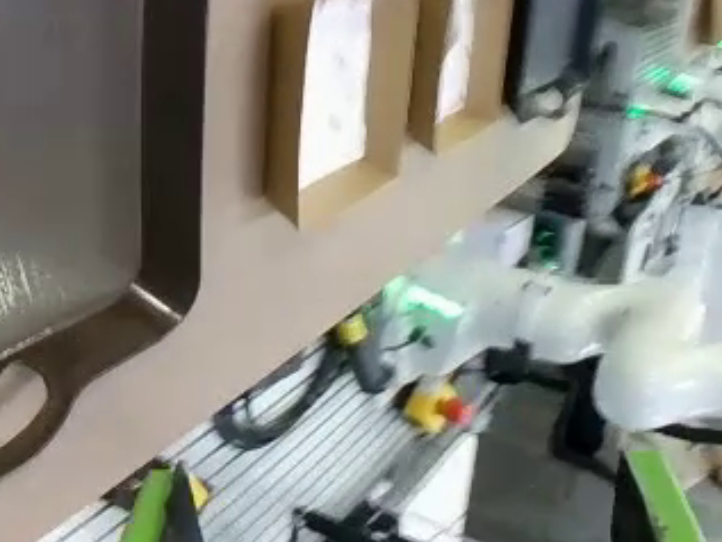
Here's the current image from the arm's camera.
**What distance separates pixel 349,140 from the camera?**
Estimated at 58.7 centimetres.

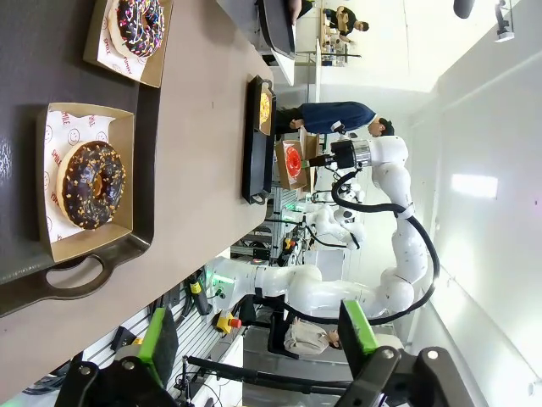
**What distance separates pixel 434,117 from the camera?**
Estimated at 389.3 centimetres.

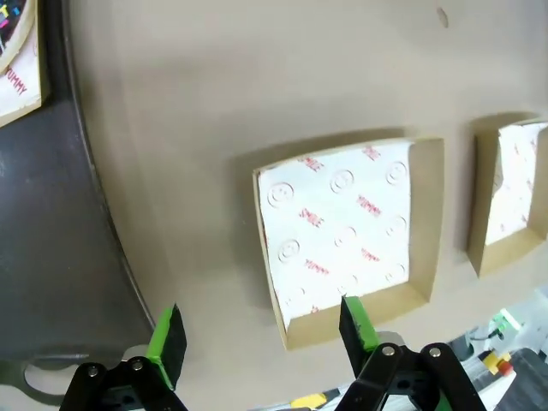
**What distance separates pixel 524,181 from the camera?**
Estimated at 25.6 centimetres.

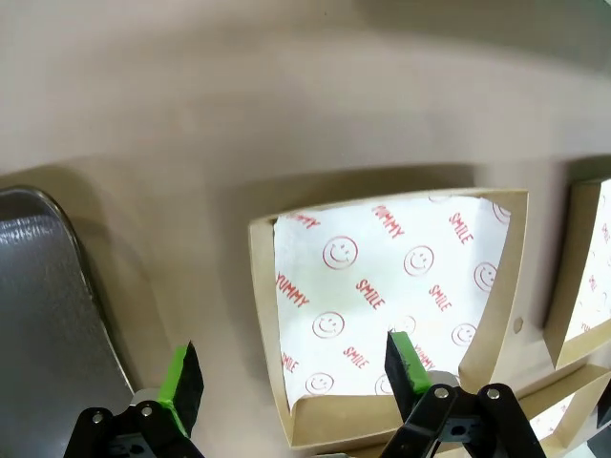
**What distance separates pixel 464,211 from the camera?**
Estimated at 17.4 centimetres.

